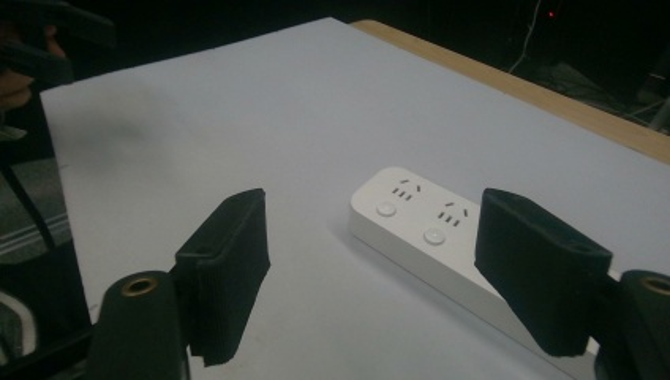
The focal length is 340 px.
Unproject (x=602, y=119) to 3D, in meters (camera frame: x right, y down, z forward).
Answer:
(0.329, -0.086, 0.418)

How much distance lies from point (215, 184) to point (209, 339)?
28.0 cm

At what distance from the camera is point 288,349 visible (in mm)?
220

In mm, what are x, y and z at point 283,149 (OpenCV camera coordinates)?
(-55, -43, 372)

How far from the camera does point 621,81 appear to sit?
1.677 metres

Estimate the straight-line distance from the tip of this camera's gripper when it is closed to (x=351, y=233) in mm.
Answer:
177

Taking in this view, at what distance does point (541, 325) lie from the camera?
7.6 cm

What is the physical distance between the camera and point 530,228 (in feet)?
0.257

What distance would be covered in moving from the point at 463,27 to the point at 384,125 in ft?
6.542

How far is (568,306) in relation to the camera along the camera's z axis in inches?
2.74

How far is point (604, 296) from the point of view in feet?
0.219

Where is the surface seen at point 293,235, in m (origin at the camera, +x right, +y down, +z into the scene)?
(-0.034, 0.038, 0.287)

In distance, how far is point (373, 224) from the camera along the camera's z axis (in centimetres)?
25.7

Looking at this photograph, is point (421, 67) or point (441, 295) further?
point (421, 67)

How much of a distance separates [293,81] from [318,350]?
37.3 cm

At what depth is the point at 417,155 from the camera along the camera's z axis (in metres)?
0.361

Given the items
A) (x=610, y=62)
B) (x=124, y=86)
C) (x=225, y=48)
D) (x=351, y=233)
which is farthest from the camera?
(x=610, y=62)

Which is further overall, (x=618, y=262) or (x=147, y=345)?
(x=618, y=262)

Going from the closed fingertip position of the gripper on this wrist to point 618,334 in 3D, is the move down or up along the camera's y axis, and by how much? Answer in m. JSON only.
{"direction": "down", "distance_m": 0.020}

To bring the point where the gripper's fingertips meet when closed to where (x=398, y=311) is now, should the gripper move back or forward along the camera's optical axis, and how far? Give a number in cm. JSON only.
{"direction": "forward", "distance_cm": 12.5}

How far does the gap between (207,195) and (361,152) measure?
16.0cm

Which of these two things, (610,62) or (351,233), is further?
(610,62)

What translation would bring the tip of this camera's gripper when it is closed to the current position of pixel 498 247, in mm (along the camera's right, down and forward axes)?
(35, 9, -22)

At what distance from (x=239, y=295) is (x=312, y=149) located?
0.303 metres

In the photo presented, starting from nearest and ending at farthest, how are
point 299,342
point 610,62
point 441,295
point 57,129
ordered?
point 299,342, point 441,295, point 57,129, point 610,62

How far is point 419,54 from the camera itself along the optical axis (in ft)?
1.812

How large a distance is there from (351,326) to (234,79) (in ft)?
1.290
